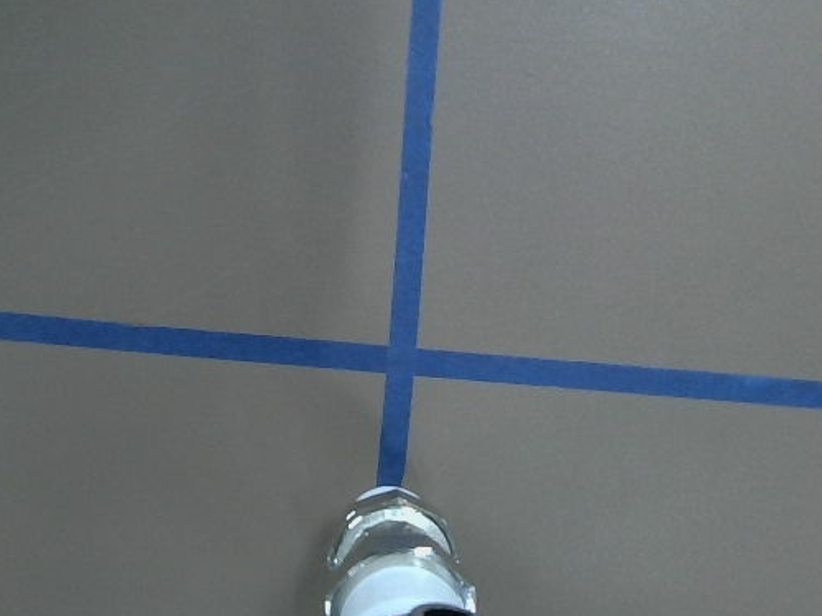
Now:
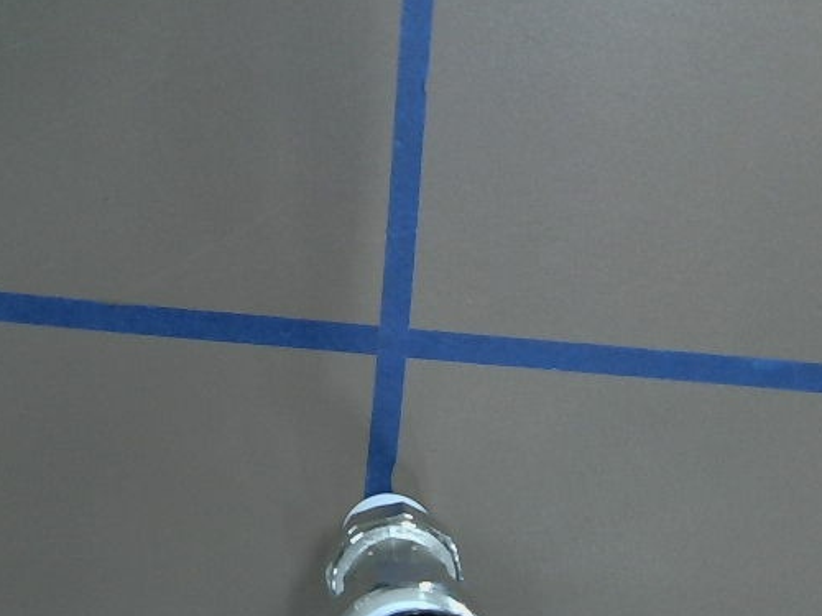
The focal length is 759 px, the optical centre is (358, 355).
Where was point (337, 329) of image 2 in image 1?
[349, 349]
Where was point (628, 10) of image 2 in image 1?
[622, 49]
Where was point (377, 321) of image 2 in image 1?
[386, 341]
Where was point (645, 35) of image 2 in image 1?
[638, 71]
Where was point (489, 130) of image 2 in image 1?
[491, 162]
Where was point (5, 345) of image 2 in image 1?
[37, 365]
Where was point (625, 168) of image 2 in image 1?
[620, 196]
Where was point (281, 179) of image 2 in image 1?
[296, 209]
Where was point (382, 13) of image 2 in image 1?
[390, 53]
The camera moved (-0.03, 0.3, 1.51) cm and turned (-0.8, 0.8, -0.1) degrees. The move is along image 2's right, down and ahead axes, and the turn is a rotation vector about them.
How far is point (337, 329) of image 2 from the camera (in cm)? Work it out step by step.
Same point in image 1: (349, 349)
Lens distortion: small
With the camera's turn undone = (349, 349) rotated by (0.8, -0.8, 0.1) degrees = (338, 338)
Disparity in y = 338 - 329 = 9 px, too small to triangulate
Estimated depth: about 25.5 cm
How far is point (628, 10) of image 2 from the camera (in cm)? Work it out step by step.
Same point in image 1: (622, 49)
Lens distortion: small
With the camera's turn undone = (622, 49) rotated by (0.8, -0.8, 0.1) degrees = (612, 39)
Disparity in y = 39 - 10 = 29 px
Pixels from centre = 39 - 355 = -316 px
Depth = (focal length * move down - pixels from centre * move ahead) / disparity = (759 * 0.3 - (-316) * 1.51) / 29 = (227.7 - (-477.16)) / 29 = 704.86 / 29 = 24.3 cm
